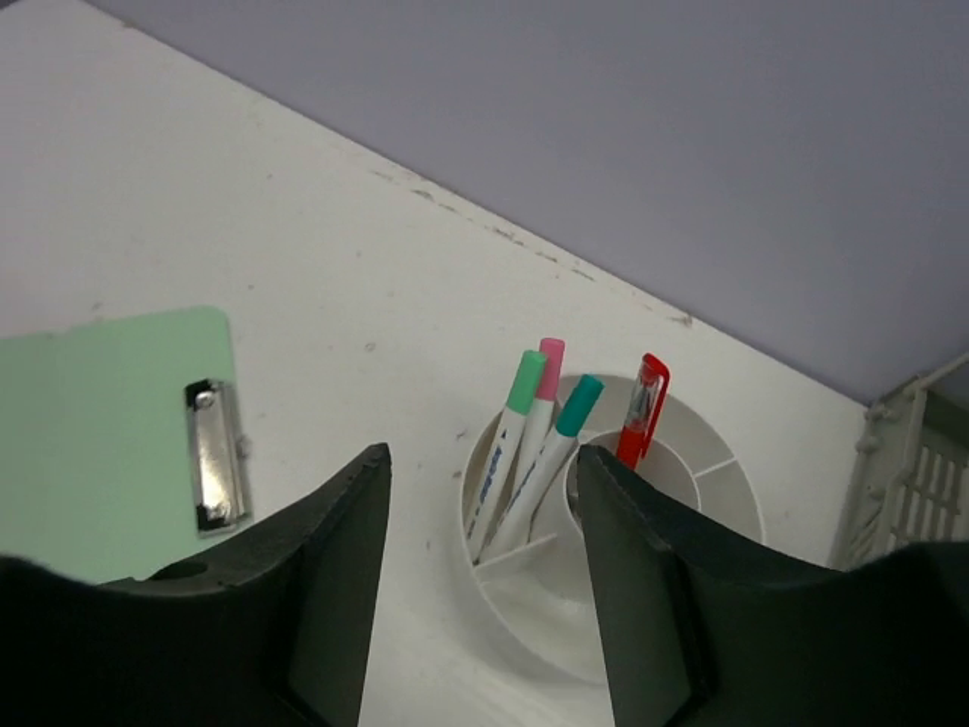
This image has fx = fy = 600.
Q1. Question for the scene: gripper goes 20 cm ahead in its facing direction — is the blue cap near [583, 397] still beyond it?
A1. No

Q2. Looking at the gripper, is the blue cap near [583, 397] off to its left or its right?
A2. Right

